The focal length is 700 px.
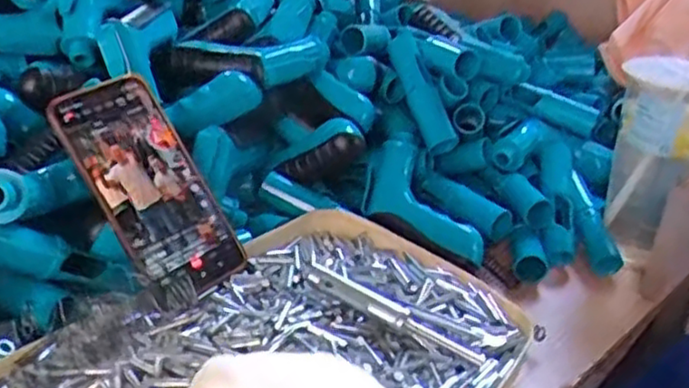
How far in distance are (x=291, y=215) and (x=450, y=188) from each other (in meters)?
0.152

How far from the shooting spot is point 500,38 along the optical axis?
765mm

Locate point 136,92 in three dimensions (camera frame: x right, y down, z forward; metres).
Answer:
(-0.155, -0.075, 0.524)

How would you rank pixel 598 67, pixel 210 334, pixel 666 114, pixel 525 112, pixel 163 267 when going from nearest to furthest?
pixel 210 334, pixel 163 267, pixel 666 114, pixel 525 112, pixel 598 67

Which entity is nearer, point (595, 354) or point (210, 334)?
point (210, 334)

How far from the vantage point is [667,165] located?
0.603m

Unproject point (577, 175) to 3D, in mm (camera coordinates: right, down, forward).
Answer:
(235, -19, 712)

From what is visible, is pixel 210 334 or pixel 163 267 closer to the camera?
pixel 210 334

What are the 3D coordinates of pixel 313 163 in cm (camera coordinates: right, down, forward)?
(-2.7, -2.6, 61.1)

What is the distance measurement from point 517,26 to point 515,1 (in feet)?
0.967

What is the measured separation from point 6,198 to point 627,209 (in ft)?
1.735

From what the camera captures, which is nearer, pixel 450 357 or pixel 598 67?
pixel 450 357

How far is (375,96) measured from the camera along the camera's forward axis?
0.708m

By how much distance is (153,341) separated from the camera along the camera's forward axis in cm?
42.7

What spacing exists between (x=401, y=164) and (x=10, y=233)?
32.4 cm

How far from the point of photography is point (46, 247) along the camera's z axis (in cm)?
47.9

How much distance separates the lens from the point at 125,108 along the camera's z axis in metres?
0.514

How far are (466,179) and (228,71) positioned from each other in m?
0.267

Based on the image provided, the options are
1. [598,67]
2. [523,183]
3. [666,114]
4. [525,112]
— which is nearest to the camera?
[666,114]

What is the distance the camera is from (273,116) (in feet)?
2.078

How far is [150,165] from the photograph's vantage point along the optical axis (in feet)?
1.679

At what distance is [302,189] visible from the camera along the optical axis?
2.012 feet

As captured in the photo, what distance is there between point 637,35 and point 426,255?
16.52 inches
